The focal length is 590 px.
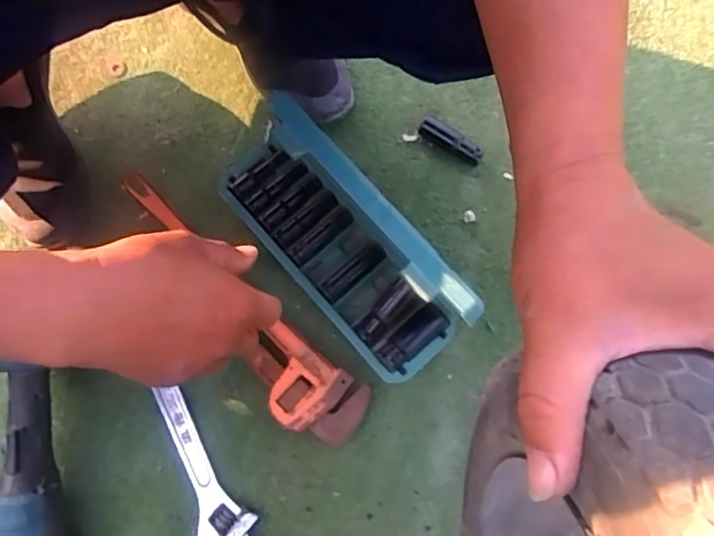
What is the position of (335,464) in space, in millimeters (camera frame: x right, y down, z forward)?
(-22, 201, 603)

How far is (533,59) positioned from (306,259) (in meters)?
0.386

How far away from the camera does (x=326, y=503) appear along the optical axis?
596mm

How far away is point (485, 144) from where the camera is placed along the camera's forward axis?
0.684 meters

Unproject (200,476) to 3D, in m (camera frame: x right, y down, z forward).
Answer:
(-0.158, 0.209, 0.590)

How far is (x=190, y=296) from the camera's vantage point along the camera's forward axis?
0.340 m

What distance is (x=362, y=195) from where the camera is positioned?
1.751 feet

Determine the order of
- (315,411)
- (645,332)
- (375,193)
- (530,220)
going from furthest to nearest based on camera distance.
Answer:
(315,411) > (375,193) > (530,220) > (645,332)

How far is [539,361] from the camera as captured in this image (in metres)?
0.215

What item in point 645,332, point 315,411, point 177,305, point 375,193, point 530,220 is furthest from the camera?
point 315,411

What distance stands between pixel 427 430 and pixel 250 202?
30.2 centimetres

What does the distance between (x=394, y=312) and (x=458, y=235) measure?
0.123m

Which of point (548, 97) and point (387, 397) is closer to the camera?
point (548, 97)

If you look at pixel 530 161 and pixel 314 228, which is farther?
pixel 314 228

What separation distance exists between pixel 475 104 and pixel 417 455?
40.2 cm

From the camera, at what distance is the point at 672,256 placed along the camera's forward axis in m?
0.221

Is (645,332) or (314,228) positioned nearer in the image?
(645,332)

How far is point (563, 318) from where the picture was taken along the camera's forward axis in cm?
21.9

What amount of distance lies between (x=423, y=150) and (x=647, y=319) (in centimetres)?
48.5

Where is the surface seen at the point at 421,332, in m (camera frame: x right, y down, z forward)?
(0.066, 0.065, 0.600)

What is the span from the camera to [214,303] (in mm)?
351

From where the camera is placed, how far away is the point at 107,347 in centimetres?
31.7

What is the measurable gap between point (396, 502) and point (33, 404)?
367mm
